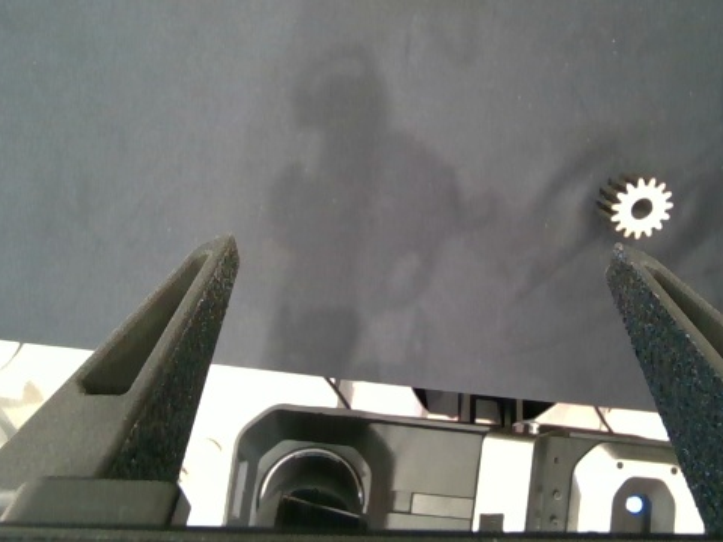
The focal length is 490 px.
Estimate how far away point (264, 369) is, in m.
0.393
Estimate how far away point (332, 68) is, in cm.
31.3
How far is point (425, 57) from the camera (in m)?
0.313
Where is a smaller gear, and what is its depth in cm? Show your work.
Pixel: (634, 204)
Edge pixels: (635, 178), (635, 238)
Size in pixels = 238 − 178 = 60 px
Actual size ≈ 4.1 cm
Depth = focal length × actual size / size in pixels = 490 × 4.1 / 60 = 33.5 cm
